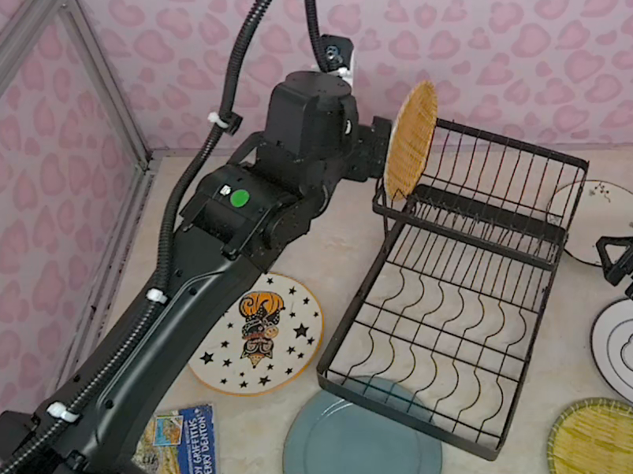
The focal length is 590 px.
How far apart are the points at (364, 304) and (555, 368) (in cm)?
31.9
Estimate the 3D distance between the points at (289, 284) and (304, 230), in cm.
52.4
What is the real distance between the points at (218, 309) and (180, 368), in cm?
5.3
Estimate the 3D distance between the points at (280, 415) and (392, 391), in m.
0.173
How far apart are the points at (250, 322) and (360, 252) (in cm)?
23.1
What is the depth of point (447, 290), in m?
0.993
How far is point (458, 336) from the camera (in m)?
0.938
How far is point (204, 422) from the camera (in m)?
0.844
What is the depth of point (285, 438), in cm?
84.6
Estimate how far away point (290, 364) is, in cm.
91.5
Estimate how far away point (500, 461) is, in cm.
83.5
